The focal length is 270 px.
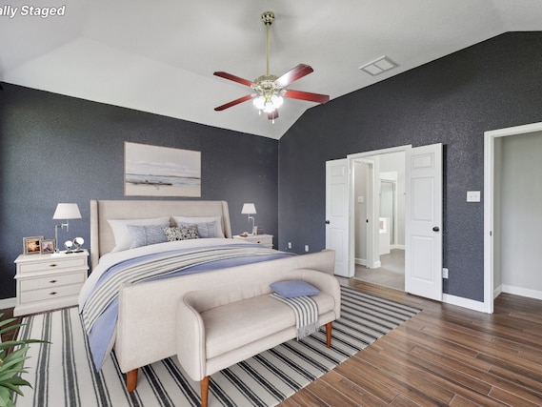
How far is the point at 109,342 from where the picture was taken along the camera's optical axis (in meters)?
1.80

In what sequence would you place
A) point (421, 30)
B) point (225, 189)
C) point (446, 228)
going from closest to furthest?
point (421, 30)
point (446, 228)
point (225, 189)

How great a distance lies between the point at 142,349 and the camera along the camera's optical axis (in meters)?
1.78

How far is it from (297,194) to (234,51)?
10.3 feet

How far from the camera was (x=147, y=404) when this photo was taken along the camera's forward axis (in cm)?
174

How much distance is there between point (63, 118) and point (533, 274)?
6.79m

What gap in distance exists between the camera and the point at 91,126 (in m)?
3.81

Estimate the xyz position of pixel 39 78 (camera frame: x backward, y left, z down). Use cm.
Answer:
(-328, 290, -156)

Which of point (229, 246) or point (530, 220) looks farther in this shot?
point (530, 220)

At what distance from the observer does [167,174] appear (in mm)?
4533

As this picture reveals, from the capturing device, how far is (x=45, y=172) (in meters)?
3.46

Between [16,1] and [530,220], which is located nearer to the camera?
[16,1]

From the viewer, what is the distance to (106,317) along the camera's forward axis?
1.93 metres

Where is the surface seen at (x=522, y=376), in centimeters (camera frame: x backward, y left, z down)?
(-216, -190, 131)

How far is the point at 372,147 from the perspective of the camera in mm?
4471

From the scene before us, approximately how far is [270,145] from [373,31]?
3.29 m

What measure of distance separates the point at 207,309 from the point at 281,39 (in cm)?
297

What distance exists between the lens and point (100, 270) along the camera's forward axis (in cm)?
282

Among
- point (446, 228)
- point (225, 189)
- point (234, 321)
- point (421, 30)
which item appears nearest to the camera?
point (234, 321)

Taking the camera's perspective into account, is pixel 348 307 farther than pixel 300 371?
Yes

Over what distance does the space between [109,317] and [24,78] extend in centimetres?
330

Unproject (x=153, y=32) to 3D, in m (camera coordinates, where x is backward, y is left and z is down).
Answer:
(-2.93, 1.29, -1.87)

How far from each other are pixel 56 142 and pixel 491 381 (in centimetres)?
520
